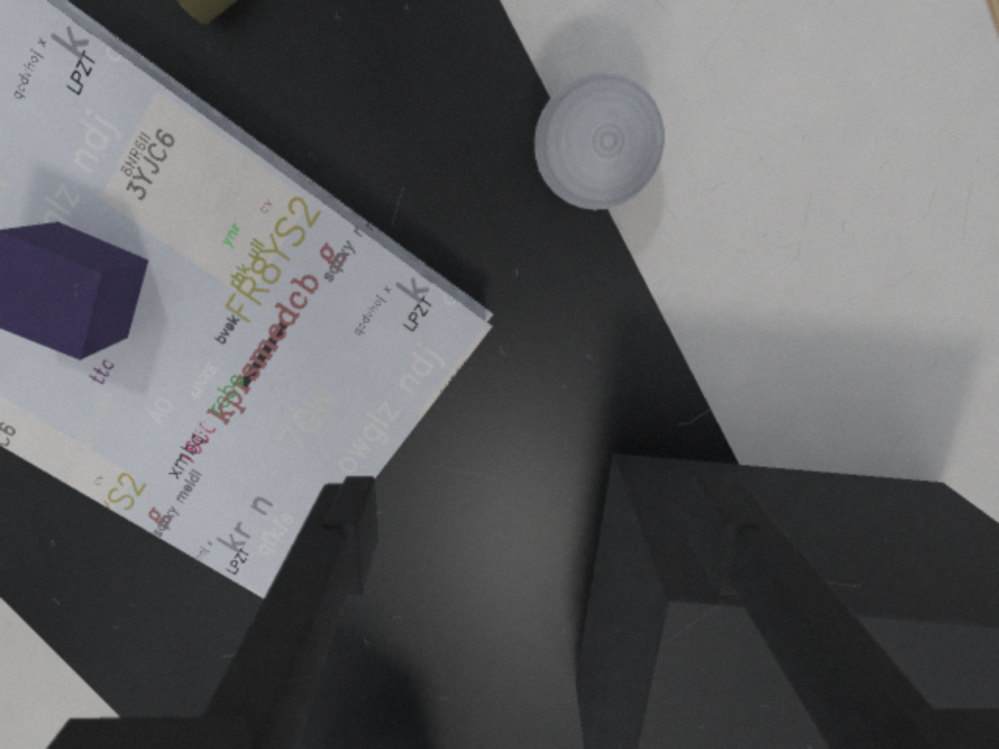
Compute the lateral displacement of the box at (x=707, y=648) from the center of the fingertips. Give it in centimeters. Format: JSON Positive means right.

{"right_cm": 5.0}

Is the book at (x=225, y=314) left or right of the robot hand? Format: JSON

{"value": "left"}

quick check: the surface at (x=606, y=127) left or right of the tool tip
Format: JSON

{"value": "right"}

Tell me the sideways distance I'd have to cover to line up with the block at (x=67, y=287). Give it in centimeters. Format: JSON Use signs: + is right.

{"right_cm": -13.3}

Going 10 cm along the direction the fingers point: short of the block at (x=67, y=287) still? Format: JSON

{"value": false}

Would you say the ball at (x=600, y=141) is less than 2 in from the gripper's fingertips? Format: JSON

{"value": false}

